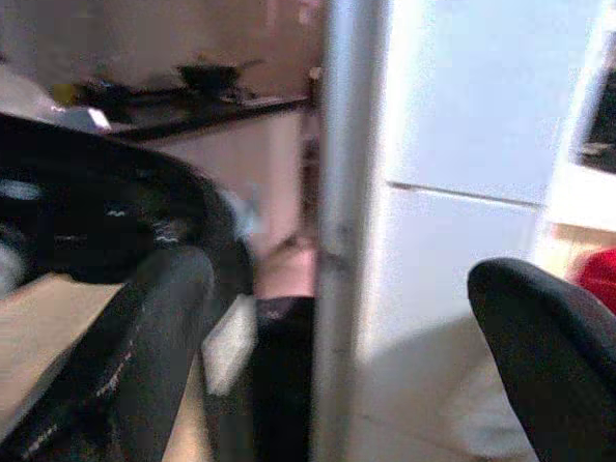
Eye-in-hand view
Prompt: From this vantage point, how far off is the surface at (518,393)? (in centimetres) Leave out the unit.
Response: 8.2

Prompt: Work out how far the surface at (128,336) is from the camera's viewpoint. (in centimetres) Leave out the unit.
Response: 6.5

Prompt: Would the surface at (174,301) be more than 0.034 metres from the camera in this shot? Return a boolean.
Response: true

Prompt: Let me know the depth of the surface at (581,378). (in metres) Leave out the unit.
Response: 0.066

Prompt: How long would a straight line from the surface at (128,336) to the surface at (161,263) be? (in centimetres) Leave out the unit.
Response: 2.5

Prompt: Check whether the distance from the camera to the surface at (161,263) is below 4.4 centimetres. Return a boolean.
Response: false

